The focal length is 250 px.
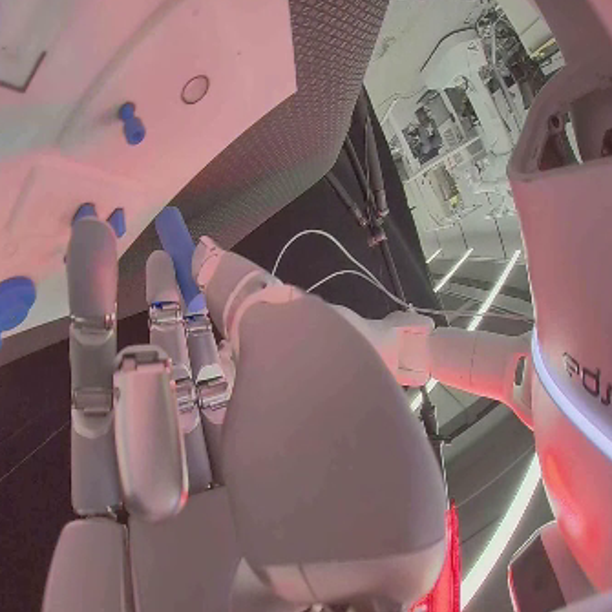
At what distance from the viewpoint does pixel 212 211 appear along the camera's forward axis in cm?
35.4

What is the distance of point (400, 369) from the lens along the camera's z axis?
44.9cm

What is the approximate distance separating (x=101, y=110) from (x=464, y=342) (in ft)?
1.69

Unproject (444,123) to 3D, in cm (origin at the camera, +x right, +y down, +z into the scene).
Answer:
(180.5, -182.9, 261.4)

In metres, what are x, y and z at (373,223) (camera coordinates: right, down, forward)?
(0.186, -0.178, 0.657)

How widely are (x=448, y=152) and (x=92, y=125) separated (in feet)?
11.87

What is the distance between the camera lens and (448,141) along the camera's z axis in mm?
2679

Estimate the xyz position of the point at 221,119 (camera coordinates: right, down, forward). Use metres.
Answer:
(-0.068, -0.135, 0.189)

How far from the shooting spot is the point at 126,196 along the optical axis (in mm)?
171

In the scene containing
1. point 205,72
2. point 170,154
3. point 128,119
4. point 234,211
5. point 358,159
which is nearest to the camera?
point 128,119

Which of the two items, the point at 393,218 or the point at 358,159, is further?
the point at 393,218

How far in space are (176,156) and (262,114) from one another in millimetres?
96

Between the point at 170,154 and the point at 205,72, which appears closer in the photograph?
the point at 205,72

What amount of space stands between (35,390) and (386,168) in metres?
1.72

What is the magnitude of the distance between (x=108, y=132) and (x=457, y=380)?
1.720 ft

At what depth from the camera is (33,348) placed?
210 mm

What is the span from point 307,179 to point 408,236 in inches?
39.50

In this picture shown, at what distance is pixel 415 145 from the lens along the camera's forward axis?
108.68 inches

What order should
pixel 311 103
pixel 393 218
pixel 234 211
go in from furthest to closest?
pixel 393 218, pixel 234 211, pixel 311 103

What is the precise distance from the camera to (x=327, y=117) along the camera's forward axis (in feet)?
1.07

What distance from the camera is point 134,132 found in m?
0.11

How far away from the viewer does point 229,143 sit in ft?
0.76

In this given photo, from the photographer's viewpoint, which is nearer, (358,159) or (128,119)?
(128,119)
